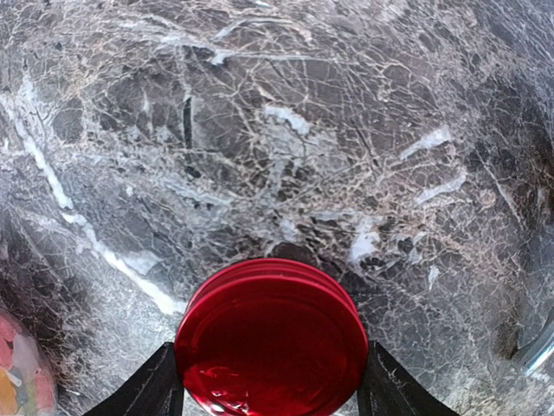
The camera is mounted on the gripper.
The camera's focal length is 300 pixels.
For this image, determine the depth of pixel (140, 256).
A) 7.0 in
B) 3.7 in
B
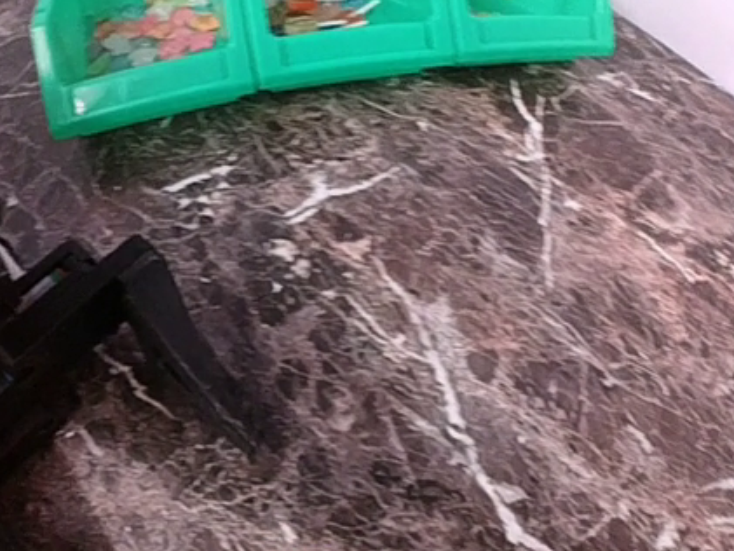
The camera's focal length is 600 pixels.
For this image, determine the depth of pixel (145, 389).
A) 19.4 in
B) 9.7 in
B
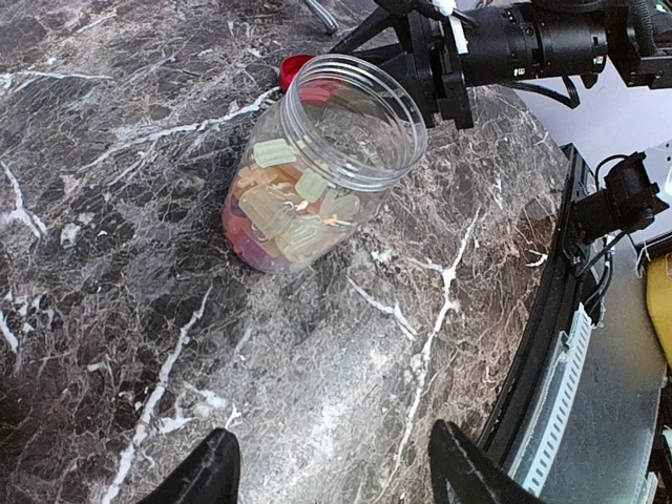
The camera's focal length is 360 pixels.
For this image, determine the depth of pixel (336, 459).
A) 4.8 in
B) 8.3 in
B
